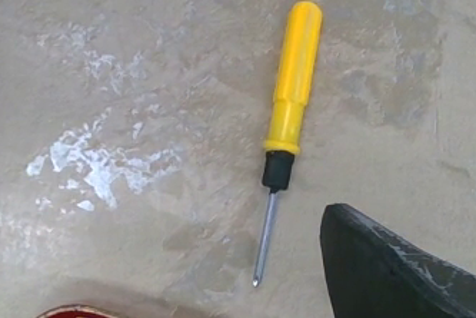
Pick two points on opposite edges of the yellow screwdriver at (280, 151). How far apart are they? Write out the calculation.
Physical span ≈ 14.8 cm
Opposite edges: (256, 287), (307, 2)
Span in pixels = √((307 − 256)² + (287 − 2)²) = 290 px
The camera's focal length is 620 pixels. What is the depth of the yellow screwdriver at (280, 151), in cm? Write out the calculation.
Depth = focal length × physical span ÷ span in pixels = 620 × 14.8 ÷ 290 = 31.6 cm
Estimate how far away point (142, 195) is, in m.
0.314
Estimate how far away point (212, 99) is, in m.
0.324
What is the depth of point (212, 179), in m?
0.317
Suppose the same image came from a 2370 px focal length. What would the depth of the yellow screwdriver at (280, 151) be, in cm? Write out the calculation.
Depth = focal length × physical span ÷ span in pixels = 2370 × 14.8 ÷ 290 = 121.0 cm
